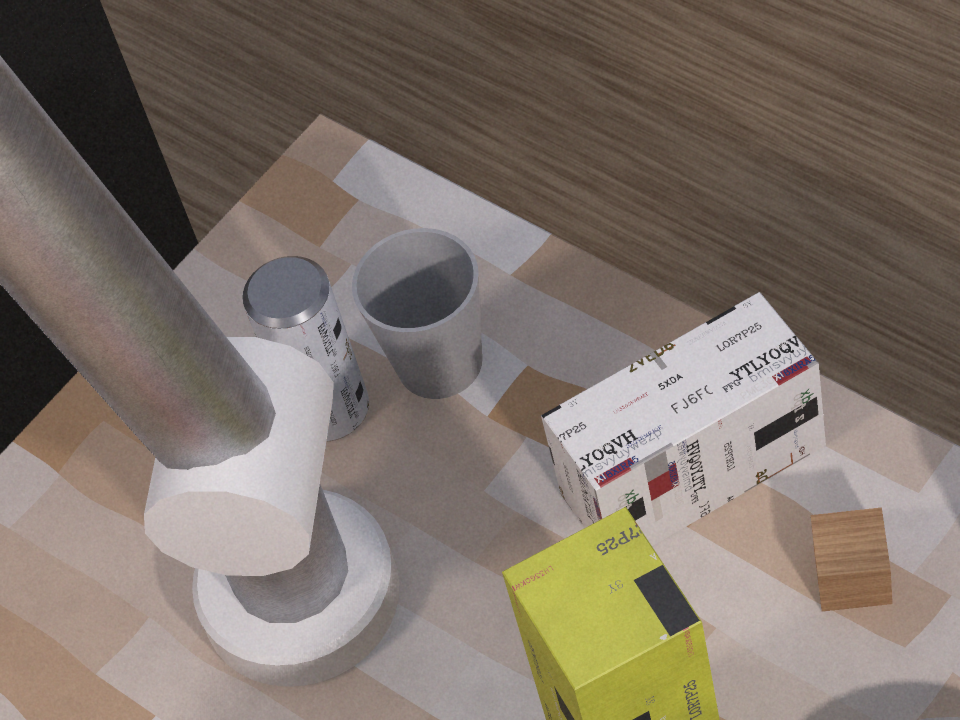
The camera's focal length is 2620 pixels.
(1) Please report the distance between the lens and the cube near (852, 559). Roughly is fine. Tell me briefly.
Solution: Close to 1.5 meters.
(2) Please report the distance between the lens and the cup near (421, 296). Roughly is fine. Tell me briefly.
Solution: Close to 1.7 meters.
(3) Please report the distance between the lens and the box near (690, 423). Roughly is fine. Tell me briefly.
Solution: Close to 1.5 meters.
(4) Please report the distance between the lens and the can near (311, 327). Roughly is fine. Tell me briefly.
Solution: Close to 1.6 meters.
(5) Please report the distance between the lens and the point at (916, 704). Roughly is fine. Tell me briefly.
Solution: Close to 1.5 meters.
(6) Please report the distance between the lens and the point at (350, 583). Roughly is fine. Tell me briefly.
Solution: Close to 1.6 meters.
